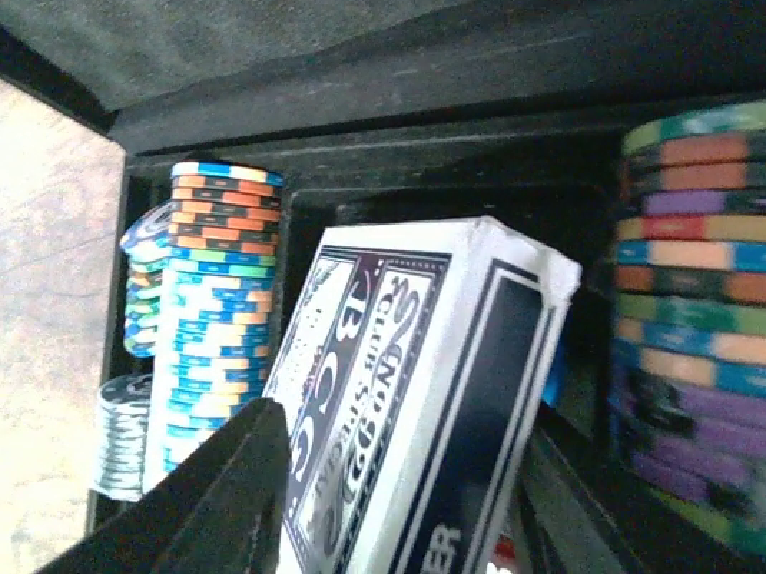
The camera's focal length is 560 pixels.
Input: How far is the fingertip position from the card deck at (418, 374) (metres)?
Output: 0.020
